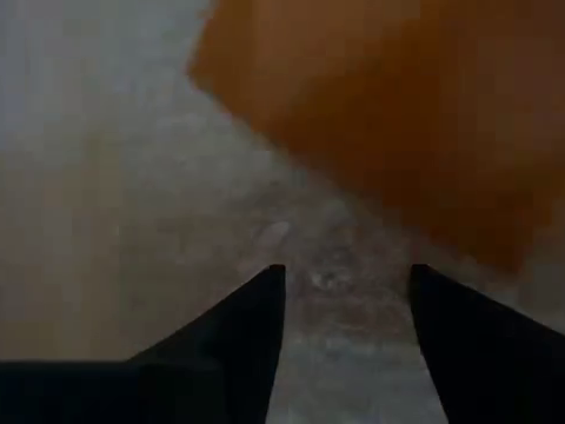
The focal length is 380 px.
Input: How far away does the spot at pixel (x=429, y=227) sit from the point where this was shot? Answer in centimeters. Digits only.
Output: 11
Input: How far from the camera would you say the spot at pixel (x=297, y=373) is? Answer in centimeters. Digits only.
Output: 12
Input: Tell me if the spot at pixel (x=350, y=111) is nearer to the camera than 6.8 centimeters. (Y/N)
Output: N
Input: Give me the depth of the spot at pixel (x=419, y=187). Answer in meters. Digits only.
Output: 0.11
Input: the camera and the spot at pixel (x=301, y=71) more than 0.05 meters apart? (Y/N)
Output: Y
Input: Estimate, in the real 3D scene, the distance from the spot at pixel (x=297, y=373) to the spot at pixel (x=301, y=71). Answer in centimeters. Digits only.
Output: 10
